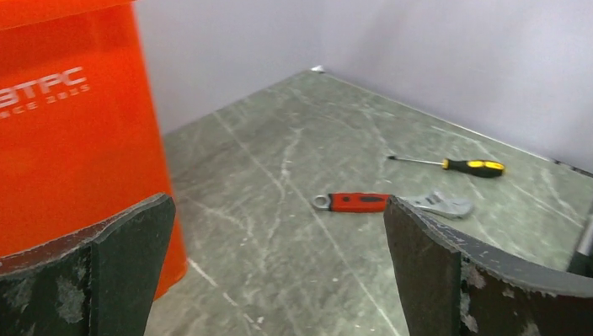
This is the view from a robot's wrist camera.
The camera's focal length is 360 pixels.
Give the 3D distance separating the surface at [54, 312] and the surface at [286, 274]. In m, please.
0.442 m
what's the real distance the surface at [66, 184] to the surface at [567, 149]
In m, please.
0.838 m
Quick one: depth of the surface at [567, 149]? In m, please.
0.714 m
